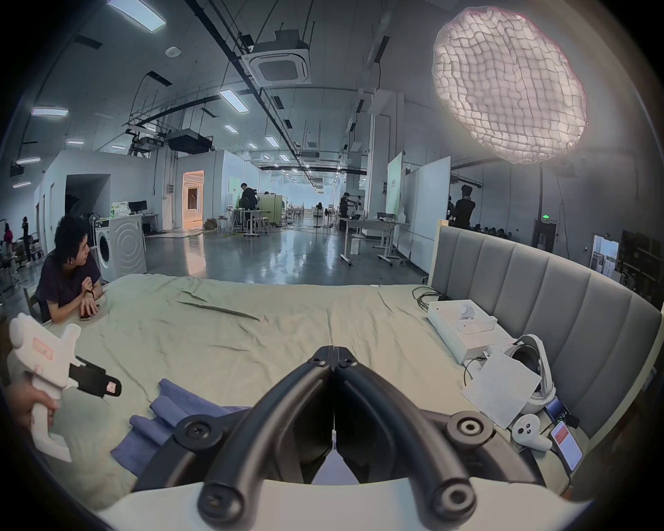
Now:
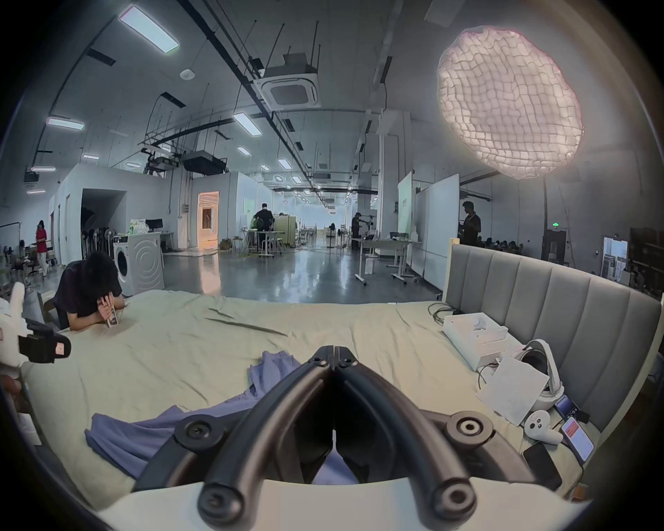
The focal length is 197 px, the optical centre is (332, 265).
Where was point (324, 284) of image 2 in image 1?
[310, 264]
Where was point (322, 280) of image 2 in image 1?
[309, 260]
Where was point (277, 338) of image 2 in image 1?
[249, 323]
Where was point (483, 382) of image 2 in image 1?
[469, 378]
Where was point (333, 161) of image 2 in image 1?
[322, 140]
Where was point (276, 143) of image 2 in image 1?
[264, 120]
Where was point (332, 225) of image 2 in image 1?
[319, 205]
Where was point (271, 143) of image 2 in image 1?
[259, 121]
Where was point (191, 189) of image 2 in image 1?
[176, 169]
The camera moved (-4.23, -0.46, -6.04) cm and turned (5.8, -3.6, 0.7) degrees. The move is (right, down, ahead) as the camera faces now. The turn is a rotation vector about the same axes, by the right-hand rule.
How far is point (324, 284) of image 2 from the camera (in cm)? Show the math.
In image 1: (310, 264)
Lens distortion: small
Without the rotation = (310, 264) rotated by (-5.8, 3.6, -0.7) degrees = (323, 284)
Disparity in x = 323 - 324 = -1 px, too small to triangulate
Estimated depth ≈ 317.8 cm
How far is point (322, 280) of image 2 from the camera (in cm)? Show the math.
In image 1: (309, 260)
Lens distortion: small
Without the rotation = (309, 260) rotated by (-5.8, 3.6, -0.7) degrees = (322, 280)
Disparity in x = 322 - 322 = 0 px, too small to triangulate
Estimated depth ≈ 341.2 cm
